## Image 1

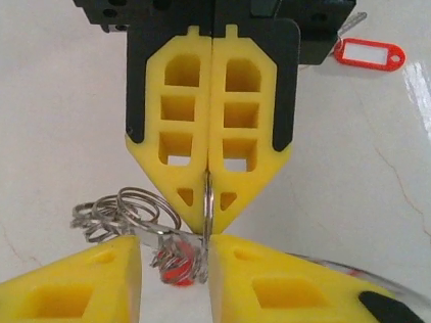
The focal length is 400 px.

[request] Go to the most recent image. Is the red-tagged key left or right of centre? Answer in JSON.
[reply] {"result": "right"}
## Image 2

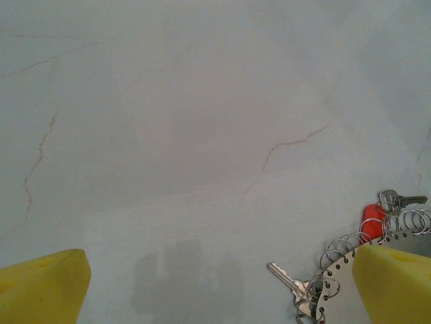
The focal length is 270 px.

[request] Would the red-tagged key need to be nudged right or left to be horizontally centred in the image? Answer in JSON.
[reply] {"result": "left"}
